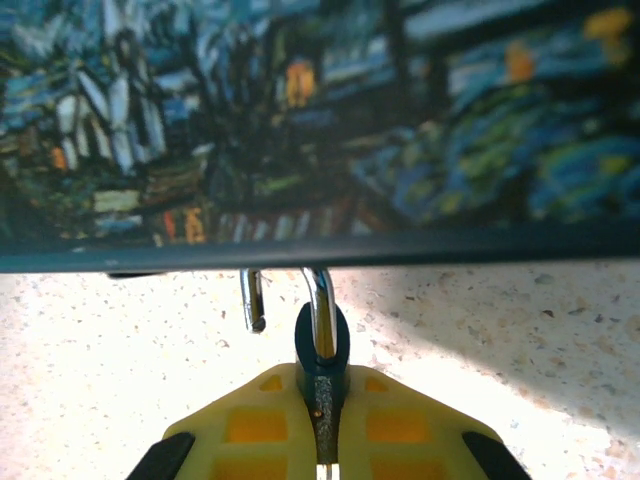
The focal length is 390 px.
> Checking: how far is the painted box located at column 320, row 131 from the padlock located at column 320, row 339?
4 centimeters
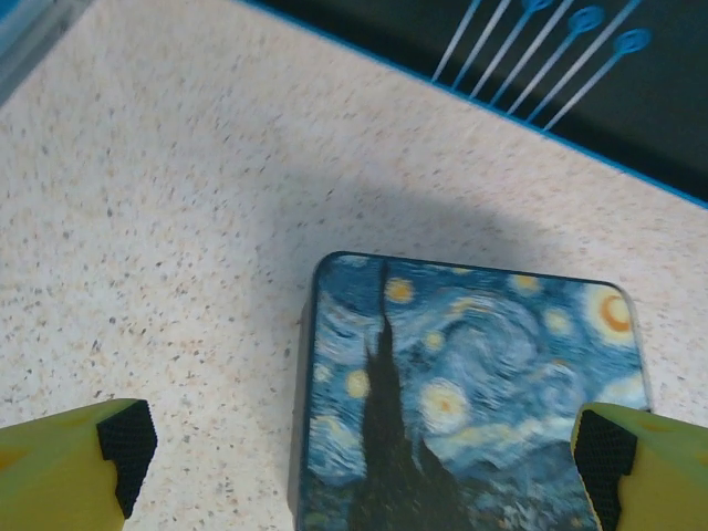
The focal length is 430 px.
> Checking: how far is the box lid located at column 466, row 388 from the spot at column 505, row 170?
21 centimeters
